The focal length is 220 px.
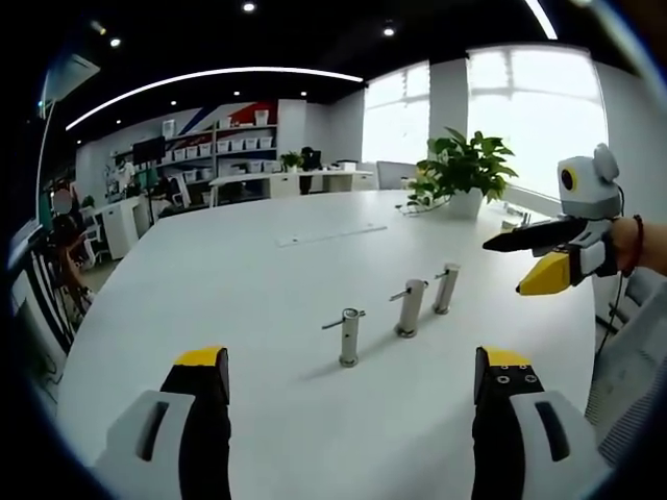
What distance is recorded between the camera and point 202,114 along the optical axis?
12.310 ft

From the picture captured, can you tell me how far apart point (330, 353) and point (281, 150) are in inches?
220.97

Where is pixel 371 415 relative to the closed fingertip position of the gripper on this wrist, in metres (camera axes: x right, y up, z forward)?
(0.016, -0.072, 0.027)

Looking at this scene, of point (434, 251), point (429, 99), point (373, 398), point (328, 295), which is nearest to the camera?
point (373, 398)

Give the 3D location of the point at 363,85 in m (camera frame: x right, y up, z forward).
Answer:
(0.369, 3.754, 3.891)

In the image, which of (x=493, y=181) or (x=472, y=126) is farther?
(x=472, y=126)

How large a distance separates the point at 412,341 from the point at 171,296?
1.153 feet

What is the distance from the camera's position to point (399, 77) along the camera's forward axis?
2996 mm

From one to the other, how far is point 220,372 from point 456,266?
0.265 metres

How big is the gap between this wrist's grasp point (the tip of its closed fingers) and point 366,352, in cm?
10.3

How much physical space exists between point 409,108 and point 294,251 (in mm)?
3733

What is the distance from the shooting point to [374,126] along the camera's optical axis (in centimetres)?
391.5

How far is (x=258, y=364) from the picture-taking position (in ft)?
0.606

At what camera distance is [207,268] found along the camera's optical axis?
0.352 m

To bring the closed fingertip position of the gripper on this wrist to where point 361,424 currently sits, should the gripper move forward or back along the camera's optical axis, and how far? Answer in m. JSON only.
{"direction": "forward", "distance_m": 0.019}

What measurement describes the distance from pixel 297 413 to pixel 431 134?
10.964ft

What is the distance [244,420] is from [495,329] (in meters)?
0.294

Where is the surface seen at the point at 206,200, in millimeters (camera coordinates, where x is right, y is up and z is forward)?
(-3111, 1181, 4101)

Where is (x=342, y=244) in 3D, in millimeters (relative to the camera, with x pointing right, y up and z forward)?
(-9, 20, 474)

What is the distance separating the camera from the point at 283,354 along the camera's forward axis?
200 mm

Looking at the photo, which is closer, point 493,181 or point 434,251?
point 434,251

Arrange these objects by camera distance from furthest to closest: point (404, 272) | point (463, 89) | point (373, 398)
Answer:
1. point (463, 89)
2. point (404, 272)
3. point (373, 398)

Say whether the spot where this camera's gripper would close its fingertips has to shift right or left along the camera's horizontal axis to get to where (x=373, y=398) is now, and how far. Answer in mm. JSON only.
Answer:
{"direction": "right", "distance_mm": 19}

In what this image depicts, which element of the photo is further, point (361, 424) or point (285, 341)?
point (285, 341)

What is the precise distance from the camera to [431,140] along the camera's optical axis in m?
0.768

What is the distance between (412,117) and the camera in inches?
119.06

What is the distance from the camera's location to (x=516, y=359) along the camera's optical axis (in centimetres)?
7.3
